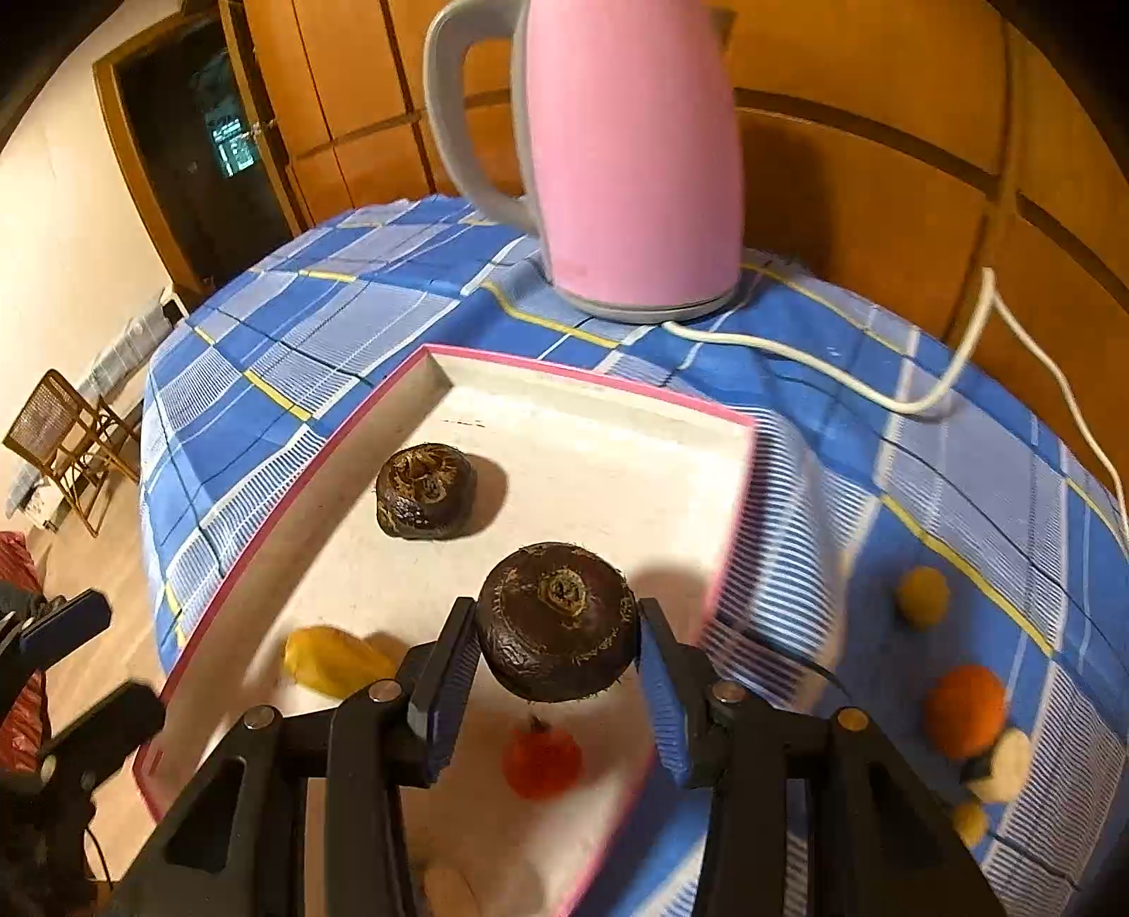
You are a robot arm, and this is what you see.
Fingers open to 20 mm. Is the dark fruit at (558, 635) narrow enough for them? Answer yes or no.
no
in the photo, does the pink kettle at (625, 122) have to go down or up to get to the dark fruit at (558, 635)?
down
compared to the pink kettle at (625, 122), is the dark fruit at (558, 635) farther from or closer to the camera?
closer
